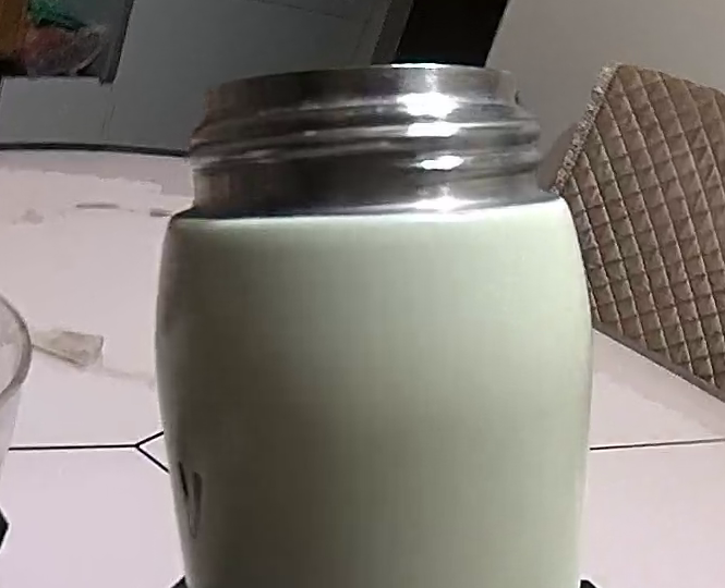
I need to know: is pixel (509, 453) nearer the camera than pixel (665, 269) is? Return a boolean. True
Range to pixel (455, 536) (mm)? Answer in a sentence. In camera coordinates, pixel (455, 536) has a depth of 86 millimeters.
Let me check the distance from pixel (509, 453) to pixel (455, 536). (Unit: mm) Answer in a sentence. The vector from pixel (509, 453) to pixel (455, 536) has a length of 11 millimeters.
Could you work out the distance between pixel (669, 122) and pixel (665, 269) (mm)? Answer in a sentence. Measured in 3D, the distance from pixel (669, 122) to pixel (665, 269) is 216 millimeters.
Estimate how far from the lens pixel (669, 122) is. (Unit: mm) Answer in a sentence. The picture puts pixel (669, 122) at a depth of 1104 millimeters.
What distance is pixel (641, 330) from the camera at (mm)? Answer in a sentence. The camera is separated from pixel (641, 330) by 1153 millimeters.
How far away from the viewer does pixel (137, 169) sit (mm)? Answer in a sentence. Along the camera's viewing axis, pixel (137, 169) is 594 millimeters out.
